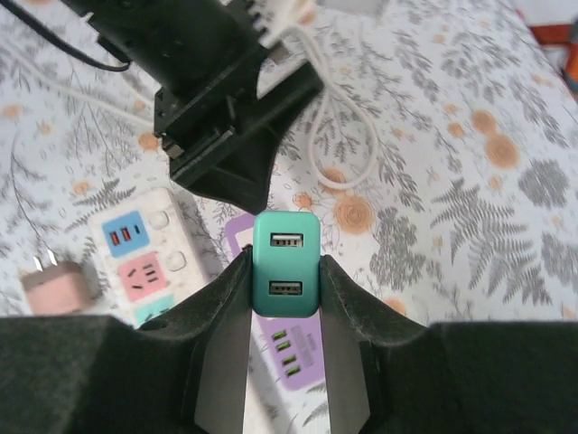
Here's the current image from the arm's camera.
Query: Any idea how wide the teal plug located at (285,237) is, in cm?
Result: 2.5 centimeters.
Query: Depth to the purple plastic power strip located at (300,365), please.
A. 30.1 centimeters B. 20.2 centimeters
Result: A
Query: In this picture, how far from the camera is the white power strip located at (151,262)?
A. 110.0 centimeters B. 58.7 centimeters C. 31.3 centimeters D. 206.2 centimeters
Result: C
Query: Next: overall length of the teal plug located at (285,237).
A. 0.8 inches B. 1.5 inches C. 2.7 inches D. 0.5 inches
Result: B
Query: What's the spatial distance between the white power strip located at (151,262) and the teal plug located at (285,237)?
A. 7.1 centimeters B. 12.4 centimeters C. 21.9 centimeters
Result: C
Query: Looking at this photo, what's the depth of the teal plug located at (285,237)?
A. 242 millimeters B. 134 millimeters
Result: B
